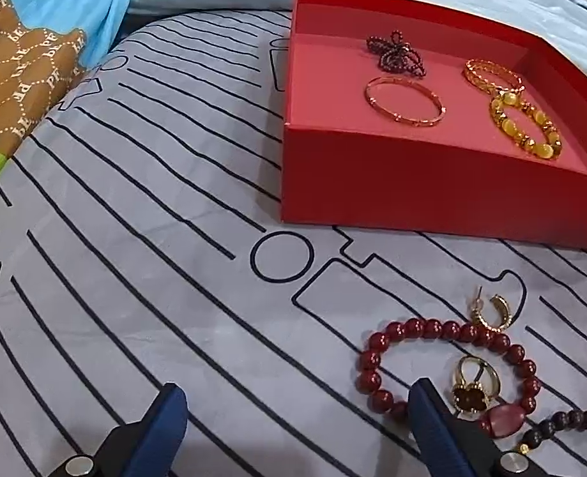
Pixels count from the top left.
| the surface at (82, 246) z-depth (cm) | 15 |
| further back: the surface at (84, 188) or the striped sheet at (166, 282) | surface at (84, 188) |
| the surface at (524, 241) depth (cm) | 17 |
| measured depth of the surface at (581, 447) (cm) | 11 |
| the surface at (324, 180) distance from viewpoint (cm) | 15 |
